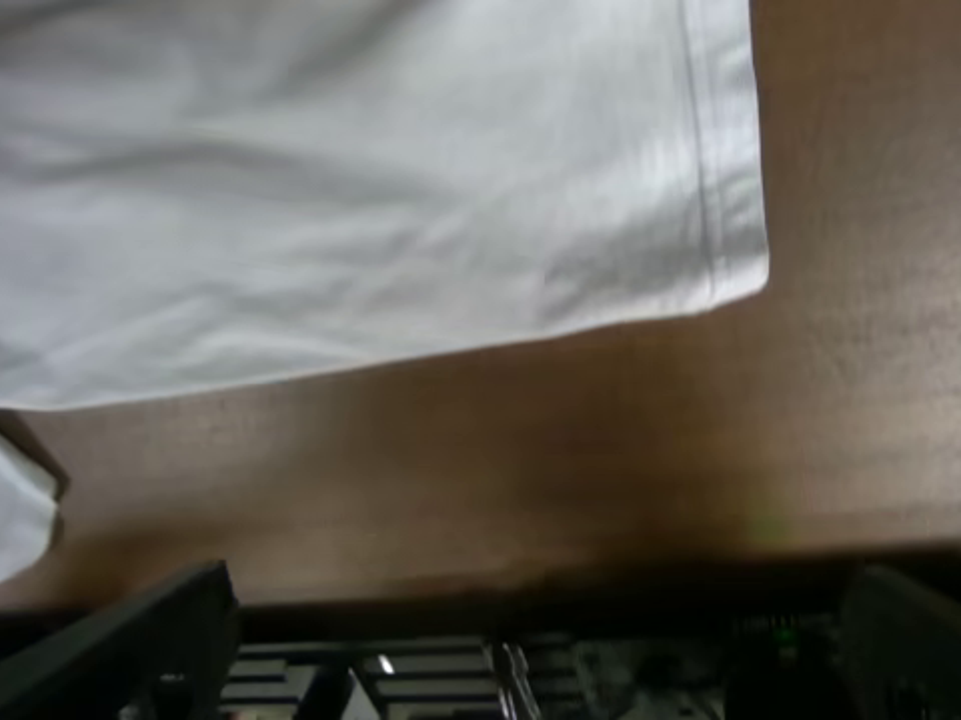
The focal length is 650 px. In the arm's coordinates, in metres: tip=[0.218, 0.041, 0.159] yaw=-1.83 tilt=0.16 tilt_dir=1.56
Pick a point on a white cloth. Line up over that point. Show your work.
White cloth: at (245, 191)
Going straight down, the gripper lands at: (613, 247)
Gap right in the picture ≈ -0.148 m
Gap up in the picture ≈ 0.017 m
Picture right, in the arm's axes = (cos(yaw), sin(yaw)) = (cos(-1.83), sin(-1.83)) = (-0.256, -0.967)
Picture up, in the arm's axes = (-sin(yaw), cos(yaw)) = (0.967, -0.256)
Move = gap right × picture right + gap up × picture up = -0.148 × (-0.256, -0.967) + 0.017 × (0.967, -0.256) = (0.054, 0.139) m
New position = tip + move = (0.218, 0.041) + (0.054, 0.139) = (0.272, 0.180) m
Length of the move = √(0.054² + 0.139²) = 0.149 m
Lined up before the move (within 0.02 m)? 0.149 ≥ 0.02, so no
